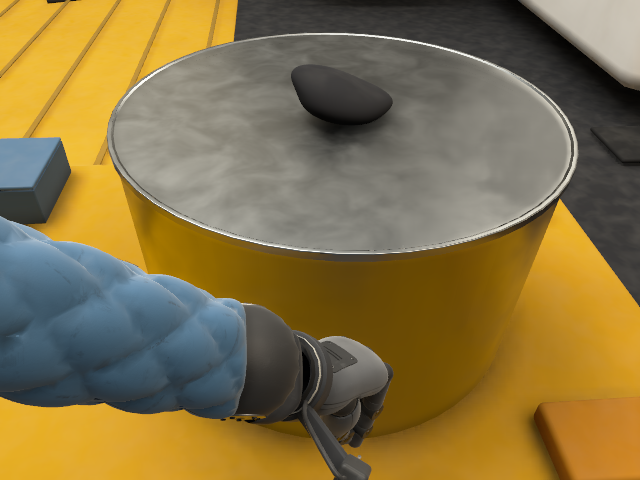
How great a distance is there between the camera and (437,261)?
0.49 meters

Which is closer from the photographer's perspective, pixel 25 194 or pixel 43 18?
pixel 25 194

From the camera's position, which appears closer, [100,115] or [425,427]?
[425,427]

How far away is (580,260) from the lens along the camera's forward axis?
95.9 centimetres

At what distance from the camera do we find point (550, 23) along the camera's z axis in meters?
1.72

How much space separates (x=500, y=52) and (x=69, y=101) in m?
1.39

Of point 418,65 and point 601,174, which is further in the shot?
point 601,174

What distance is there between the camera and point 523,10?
2.25 metres

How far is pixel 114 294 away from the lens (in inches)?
8.94

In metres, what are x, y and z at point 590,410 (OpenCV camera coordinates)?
(0.339, 0.214, 0.683)

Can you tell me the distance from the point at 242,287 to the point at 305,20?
5.908 ft

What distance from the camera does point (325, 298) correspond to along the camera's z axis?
1.681 feet

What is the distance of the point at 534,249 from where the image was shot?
1.989 ft

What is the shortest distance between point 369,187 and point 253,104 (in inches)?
8.99

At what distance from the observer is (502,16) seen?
218.5cm

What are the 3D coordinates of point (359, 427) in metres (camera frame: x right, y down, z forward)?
(0.037, 0.176, 0.512)

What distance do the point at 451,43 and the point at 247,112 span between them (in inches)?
58.14

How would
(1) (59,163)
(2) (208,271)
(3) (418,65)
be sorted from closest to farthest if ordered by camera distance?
(2) (208,271)
(3) (418,65)
(1) (59,163)

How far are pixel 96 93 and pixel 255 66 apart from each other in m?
0.94

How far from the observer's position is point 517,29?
2.07 m

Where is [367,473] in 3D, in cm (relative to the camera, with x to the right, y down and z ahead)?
(2.8, 13.8, 32.3)

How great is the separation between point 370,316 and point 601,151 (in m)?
1.10

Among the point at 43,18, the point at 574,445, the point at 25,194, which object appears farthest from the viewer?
the point at 43,18
